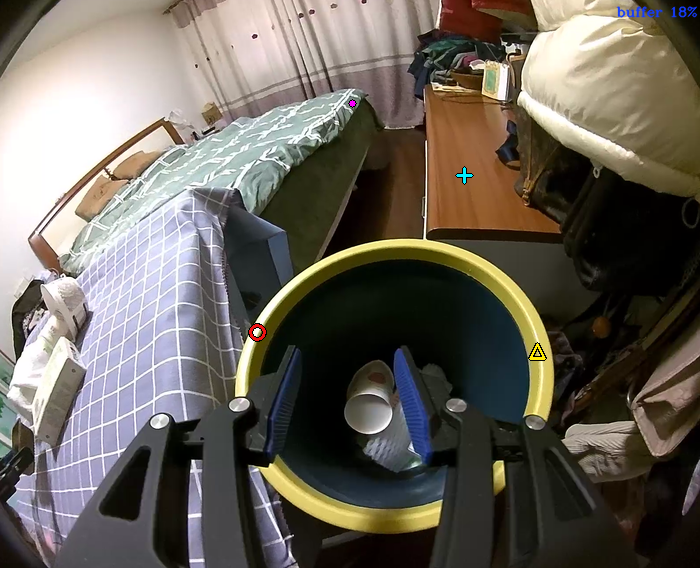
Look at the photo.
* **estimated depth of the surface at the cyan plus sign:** 53.4 centimetres
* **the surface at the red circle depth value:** 21.5 centimetres
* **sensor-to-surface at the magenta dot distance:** 140.2 centimetres
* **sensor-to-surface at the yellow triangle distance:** 15.0 centimetres
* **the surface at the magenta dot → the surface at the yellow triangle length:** 170.5 centimetres
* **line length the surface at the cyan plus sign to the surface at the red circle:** 54.1 centimetres
